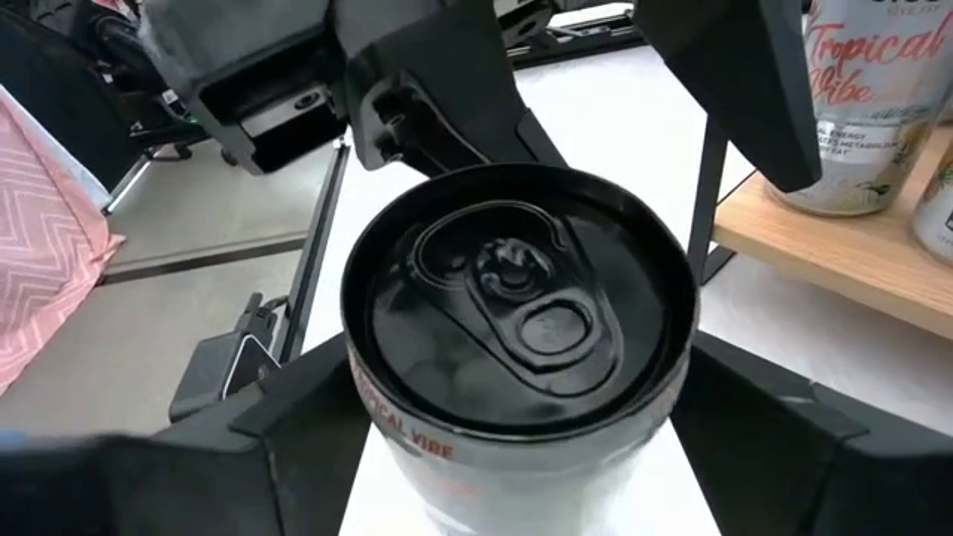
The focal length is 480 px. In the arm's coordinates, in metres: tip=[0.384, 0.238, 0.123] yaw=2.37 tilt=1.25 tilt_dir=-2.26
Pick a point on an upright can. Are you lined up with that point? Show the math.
Upright can: at (520, 322)
Spot straight below the gripper: (522, 346)
Error right in the picture ≈ 0.004 m
Error up in the picture ≈ -0.020 m (measured in the arm's xy plane; from this camera angle, the point appears above the landing spot)
Picture right, in the arm's axes = (cos(yaw), sin(yaw)) = (cos(2.37), sin(2.37)) = (-0.717, 0.697)
Picture up, in the arm's axes = (-sin(yaw), cos(yaw)) = (-0.697, -0.717)
Move = error right × picture right + error up × picture up = 0.004 × (-0.717, 0.697) + (-0.020) × (-0.697, -0.717) = (0.011, 0.017) m
New position = tip + move = (0.384, 0.238) + (0.011, 0.017) = (0.395, 0.255) m
Length of the move = √(0.011² + 0.017²) = 0.02025 m
Lined up (within 0.02 m)? 0.02025 ≥ 0.02, so no
